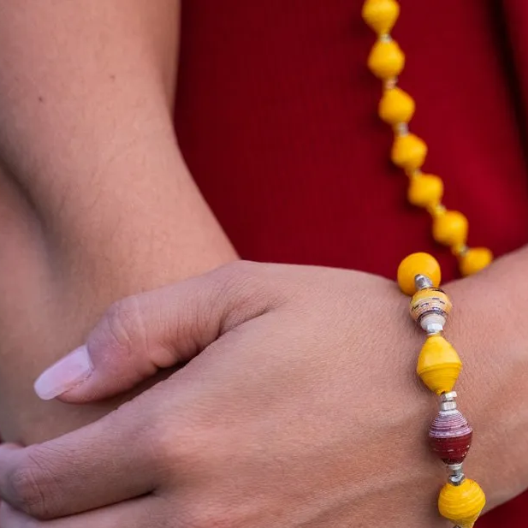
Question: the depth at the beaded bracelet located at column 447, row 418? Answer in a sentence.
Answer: I'd estimate 286 mm.

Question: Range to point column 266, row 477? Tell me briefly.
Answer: About 281 mm.

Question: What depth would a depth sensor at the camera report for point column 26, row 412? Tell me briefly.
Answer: Roughly 301 mm from the viewpoint.

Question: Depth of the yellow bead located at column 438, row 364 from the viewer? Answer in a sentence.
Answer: That's 284 mm.

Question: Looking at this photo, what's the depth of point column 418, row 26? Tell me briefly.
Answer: 328 mm, roughly.

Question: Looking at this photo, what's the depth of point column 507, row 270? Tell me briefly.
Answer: 314 mm, roughly.

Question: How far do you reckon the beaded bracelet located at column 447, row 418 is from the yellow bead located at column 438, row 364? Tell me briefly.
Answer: About 11 mm.

